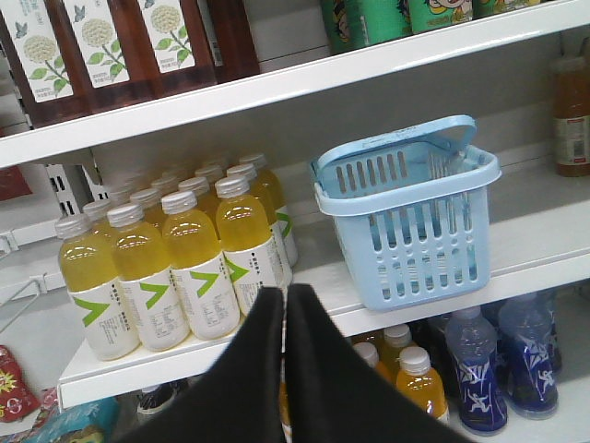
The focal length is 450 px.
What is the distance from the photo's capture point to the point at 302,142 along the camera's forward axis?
2.800 feet

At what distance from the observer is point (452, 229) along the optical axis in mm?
502

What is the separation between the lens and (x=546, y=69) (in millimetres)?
837

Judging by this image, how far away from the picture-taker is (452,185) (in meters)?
0.465

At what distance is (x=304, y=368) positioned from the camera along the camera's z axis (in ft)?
0.264

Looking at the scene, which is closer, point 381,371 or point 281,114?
point 381,371

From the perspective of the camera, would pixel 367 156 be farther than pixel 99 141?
Yes

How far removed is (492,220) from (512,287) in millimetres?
168

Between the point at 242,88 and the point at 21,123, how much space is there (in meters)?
0.537

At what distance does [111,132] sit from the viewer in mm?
477

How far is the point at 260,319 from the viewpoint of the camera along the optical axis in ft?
0.315

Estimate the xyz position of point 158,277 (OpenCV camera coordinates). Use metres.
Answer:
(-0.149, 0.087, 0.546)

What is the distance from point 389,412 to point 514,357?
0.733 meters

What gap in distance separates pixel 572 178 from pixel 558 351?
295mm

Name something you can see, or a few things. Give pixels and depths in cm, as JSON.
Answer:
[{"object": "basket", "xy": [415, 250], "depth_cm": 50.3}]

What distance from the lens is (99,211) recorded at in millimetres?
599

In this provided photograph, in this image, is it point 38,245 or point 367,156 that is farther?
point 38,245

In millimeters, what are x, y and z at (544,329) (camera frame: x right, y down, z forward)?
(380, 181, 673)
